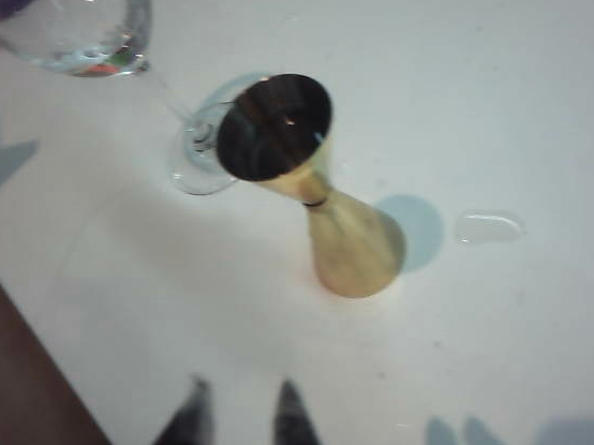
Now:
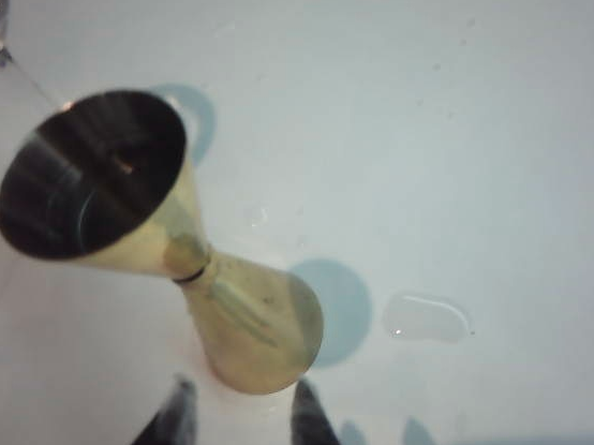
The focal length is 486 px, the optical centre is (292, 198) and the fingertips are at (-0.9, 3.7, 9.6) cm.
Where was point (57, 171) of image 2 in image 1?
[245, 125]
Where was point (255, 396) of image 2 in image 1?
[356, 298]
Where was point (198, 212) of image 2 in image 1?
[330, 155]
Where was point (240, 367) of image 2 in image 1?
[347, 274]
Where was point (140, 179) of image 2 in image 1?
[294, 132]
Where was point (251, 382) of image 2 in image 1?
[353, 288]
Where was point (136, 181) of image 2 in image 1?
[291, 133]
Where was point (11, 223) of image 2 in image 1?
[223, 157]
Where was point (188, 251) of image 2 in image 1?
[319, 183]
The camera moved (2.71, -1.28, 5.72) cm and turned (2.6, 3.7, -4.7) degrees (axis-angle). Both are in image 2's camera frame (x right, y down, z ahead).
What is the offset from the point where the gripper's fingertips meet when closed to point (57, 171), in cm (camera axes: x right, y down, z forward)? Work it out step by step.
Same point in image 1: (245, 125)
Lens distortion: small
Corrected for the turn = (245, 125) rotated by (-2.6, -3.7, 4.7) degrees = (219, 142)
Shift in x = 219 - 57 = 162 px
Pixels from centre = 219 - 292 = -73 px
Depth = (focal length * move right - pixels from centre * move ahead) / shift = (486 * 2.71 - (-73) * 5.72) / 162 = (1317.06 - (-417.56)) / 162 = 1734.62 / 162 = 10.7 cm
Right of the camera = (x - centre x) * depth / focal length = (57 - 292) * 10.7 / 486 = -5.2 cm
Down from the camera = (y - centre y) * depth / focal length = (171 - 198) * 10.7 / 486 = -0.6 cm
From the fingertips = (right, down, depth) - fingertips = (-5.2, -0.6, 10.7) - (-0.9, 3.7, 9.6) = (-4.3, -4.3, 1.1) cm
Would closing now pinch that exact spot? no
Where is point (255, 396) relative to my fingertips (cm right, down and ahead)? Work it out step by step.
Same point in image 1: (356, 298)
Lens distortion: small
Corrected for the turn = (356, 298) rotated by (-2.6, -3.7, 4.7) degrees = (316, 324)
Shift in y = 324 - 396 = -72 px
Pixels from centre = 324 - 198 = 126 px
Depth = (focal length * move down - pixels from centre * move ahead) / shift = (486 * (-1.28) - 126 * 5.72) / (-72) = (-622.08 - 720.72) / (-72) = -1342.8 / (-72) = 18.6 cm
Right of the camera = (x - centre x) * depth / focal length = (255 - 292) * 18.6 / 486 = -1.4 cm
Down from the camera = (y - centre y) * depth / focal length = (396 - 198) * 18.6 / 486 = 7.6 cm
From the fingertips = (right, down, depth) - fingertips = (-1.4, 7.6, 18.6) - (-0.9, 3.7, 9.6) = (-0.5, 3.9, 9.0) cm
Would closing now pinch that exact spot? no
